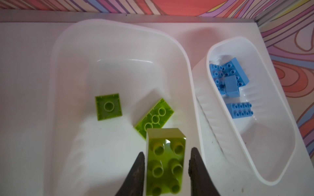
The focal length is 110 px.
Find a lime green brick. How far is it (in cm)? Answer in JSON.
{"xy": [165, 163], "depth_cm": 8.2}
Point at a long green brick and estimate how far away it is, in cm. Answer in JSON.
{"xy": [154, 116], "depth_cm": 17.6}
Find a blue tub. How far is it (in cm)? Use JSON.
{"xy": [272, 144], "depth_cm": 24.2}
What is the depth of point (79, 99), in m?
0.149
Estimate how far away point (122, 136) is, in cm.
17.2
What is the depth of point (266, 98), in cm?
25.5
